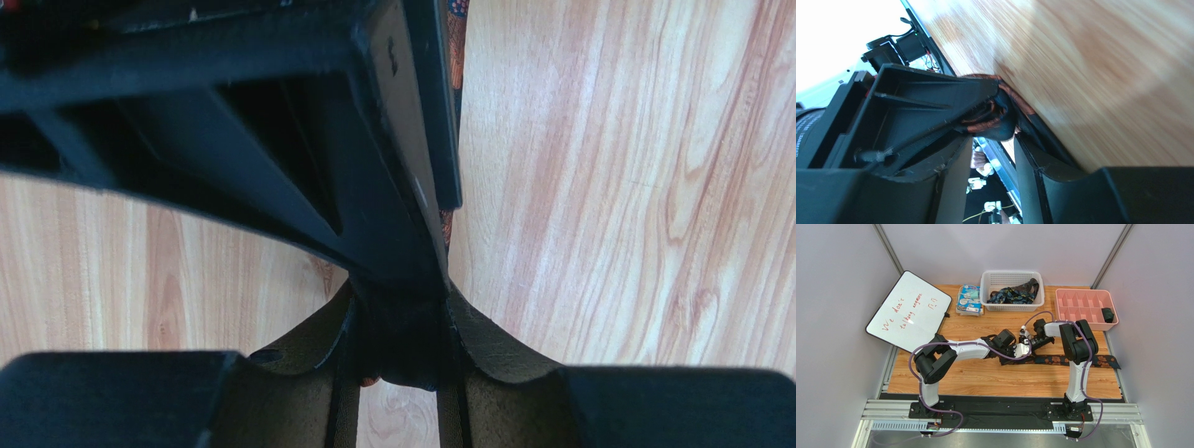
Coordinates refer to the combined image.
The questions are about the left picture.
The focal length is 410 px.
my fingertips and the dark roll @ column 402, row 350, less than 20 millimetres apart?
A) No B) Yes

A) No

